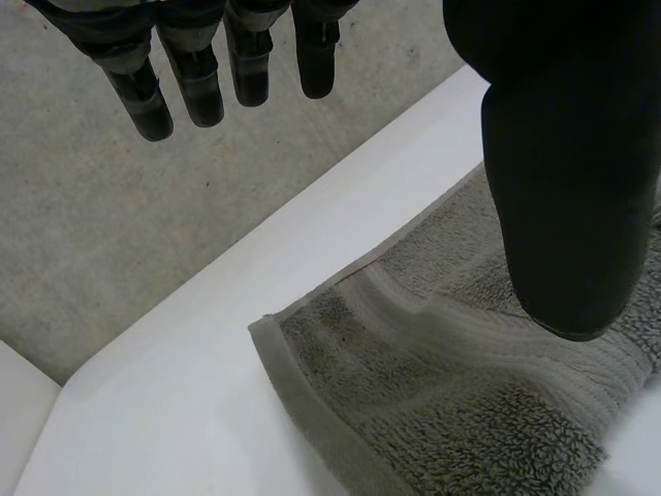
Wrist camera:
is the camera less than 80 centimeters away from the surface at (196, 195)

yes

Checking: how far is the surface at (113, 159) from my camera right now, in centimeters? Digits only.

57.4

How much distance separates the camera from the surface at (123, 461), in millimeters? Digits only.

309

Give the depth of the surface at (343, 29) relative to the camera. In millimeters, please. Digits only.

659

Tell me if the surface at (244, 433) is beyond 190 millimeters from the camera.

yes

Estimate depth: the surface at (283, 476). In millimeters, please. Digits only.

206

